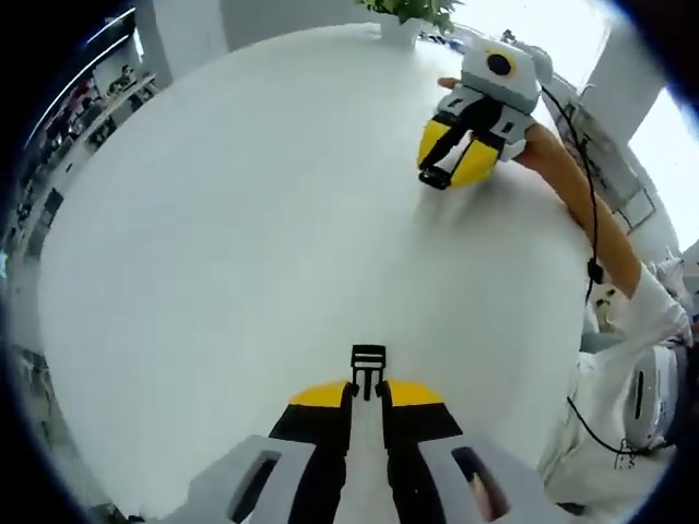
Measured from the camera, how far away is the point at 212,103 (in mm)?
252

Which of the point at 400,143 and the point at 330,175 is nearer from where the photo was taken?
the point at 330,175

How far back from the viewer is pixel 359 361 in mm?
136

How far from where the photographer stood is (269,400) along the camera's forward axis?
12.4 centimetres

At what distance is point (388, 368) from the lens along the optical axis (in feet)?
0.45

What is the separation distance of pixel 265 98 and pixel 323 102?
0.317 feet

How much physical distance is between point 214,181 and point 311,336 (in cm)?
18.0

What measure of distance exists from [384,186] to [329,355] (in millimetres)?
145

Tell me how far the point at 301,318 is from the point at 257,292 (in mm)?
37

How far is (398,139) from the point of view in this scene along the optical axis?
8.66 inches

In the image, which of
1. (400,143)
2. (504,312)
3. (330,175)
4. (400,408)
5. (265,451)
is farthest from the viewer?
(400,143)

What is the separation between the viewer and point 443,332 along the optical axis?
14.9 cm

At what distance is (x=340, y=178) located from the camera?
19.0 centimetres

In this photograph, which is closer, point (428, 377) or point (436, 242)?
point (428, 377)

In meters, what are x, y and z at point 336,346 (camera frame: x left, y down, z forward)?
(0.015, 0.045, 0.141)

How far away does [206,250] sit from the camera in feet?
0.51

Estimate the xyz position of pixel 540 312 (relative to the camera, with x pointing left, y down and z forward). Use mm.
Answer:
(-162, 34, 160)
